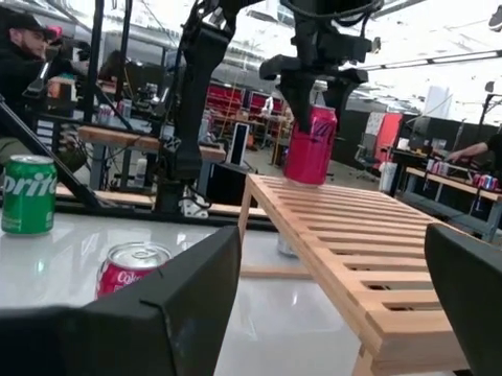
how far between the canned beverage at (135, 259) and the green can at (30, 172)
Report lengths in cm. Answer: about 37.2 centimetres
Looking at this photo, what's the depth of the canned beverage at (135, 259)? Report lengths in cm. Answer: about 29.1 centimetres
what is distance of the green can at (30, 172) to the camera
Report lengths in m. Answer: about 0.524 metres
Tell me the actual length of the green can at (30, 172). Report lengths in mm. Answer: about 127 millimetres
